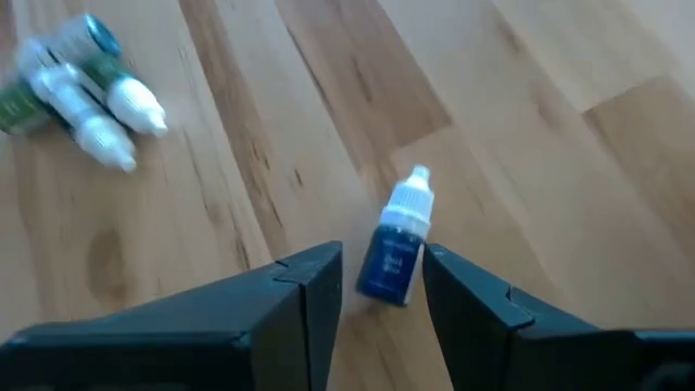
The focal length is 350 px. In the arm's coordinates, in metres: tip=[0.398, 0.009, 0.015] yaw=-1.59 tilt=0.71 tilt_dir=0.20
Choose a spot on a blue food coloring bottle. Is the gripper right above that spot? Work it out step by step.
Blue food coloring bottle: pixel (393, 252)
Where the gripper would land: (389, 256)
Gap right in the picture ~ 0.002 m
Gap up in the picture ~ 0.001 m
Picture right, in the arm's axes = (cos(yaw), sin(yaw)) = (cos(-1.59), sin(-1.59)) = (-0.019, -1.000)
Picture up, in the arm's axes = (-sin(yaw), cos(yaw)) = (1.000, -0.019)
Move = gap right * picture right + gap up * picture up = 0.002 * (-0.019, -1.000) + 0.001 * (1.000, -0.019) = (0.001, -0.002) m
New position = tip + move = (0.398, 0.009) + (0.001, -0.002) = (0.399, 0.007) m
Length of the move = sqrt(0.001**2 + (-0.002)**2) = 0.002 m
Lined up (within 0.02 m)? 0.002 < 0.02, so yes
